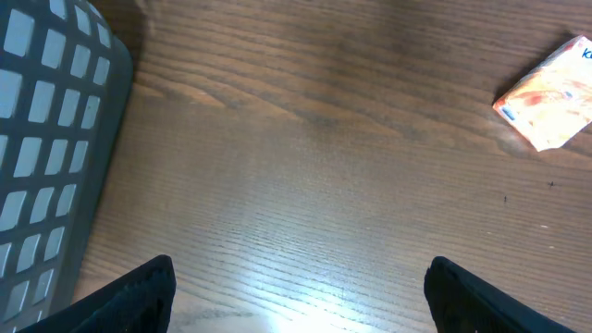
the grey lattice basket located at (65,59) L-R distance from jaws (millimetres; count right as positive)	-156
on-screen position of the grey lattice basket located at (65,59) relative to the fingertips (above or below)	above
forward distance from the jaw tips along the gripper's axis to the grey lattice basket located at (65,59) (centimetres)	13.9
